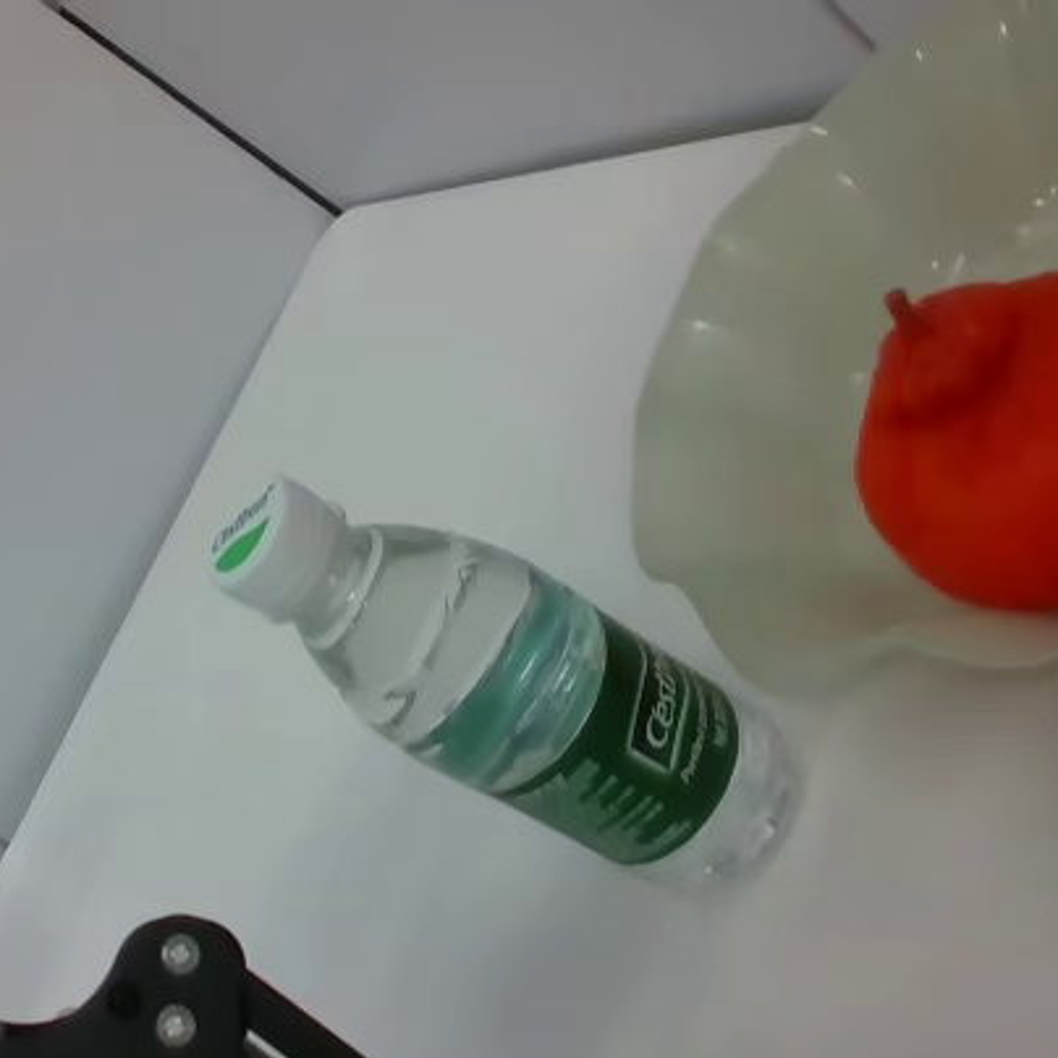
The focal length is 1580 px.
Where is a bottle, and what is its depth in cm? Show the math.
Position in the image: (459, 653)
Opposite edges: (447, 774), (560, 582)
Size in the image = √((560 − 447)² + (774 − 582)²) = 223 px
True size ≈ 5.7 cm
Distance from the camera = focal length × true size ÷ size in the image = 1580 × 5.7 ÷ 223 = 40.4 cm
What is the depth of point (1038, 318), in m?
0.372
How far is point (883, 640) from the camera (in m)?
0.394
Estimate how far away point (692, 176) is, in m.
0.622
